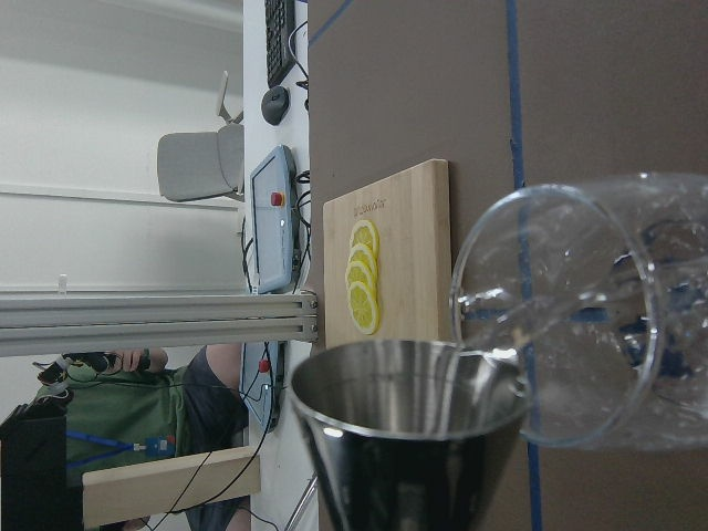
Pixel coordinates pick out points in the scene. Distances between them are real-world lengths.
What's the length of the vector from the spot at pixel <239, 445> to the spot at pixel <550, 498>? Answer: About 135.9 cm.
Camera-to-spot at pixel <284, 447> range? Answer: About 112.7 cm.
Measured from the camera, is the spot at pixel <267, 503> farther than the spot at pixel <239, 445>? Answer: Nope.
Is the spot at pixel <103, 480> nearer to the camera than the spot at pixel <516, 143>, or the other way round? Answer: The spot at pixel <516, 143>.
Distance from the spot at pixel <284, 447> to the spot at pixel <267, 503>? Answer: About 21.1 cm.
